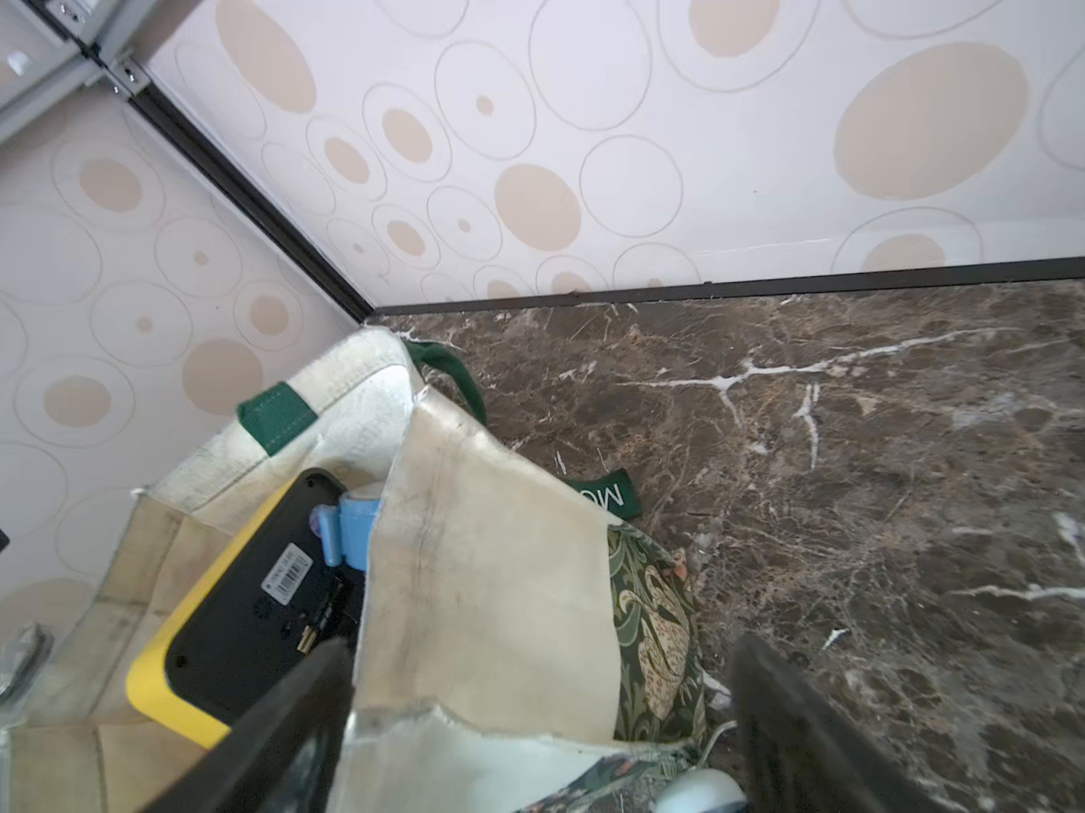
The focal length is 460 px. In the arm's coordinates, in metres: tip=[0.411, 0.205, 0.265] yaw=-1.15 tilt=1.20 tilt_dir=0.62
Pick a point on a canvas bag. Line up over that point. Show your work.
Canvas bag: pixel (570, 588)
Where the gripper would land: (730, 758)
Error right in the image ≈ -0.046 m
Error up in the image ≈ 0.060 m
Image right, in the arm's axes = (cos(yaw), sin(yaw)) = (cos(-1.15), sin(-1.15)) = (0.408, -0.913)
Image up, in the arm's axes = (-sin(yaw), cos(yaw)) = (0.913, 0.408)
Move = error right · image right + error up · image up = -0.046 · (0.408, -0.913) + 0.060 · (0.913, 0.408) = (0.036, 0.066) m
New position = tip + move = (0.411, 0.205) + (0.036, 0.066) = (0.447, 0.271) m
Length of the move = √(0.036² + 0.066²) = 0.075 m
Lined up to begin with (within 0.02 m)? 0.075 ≥ 0.02, so no
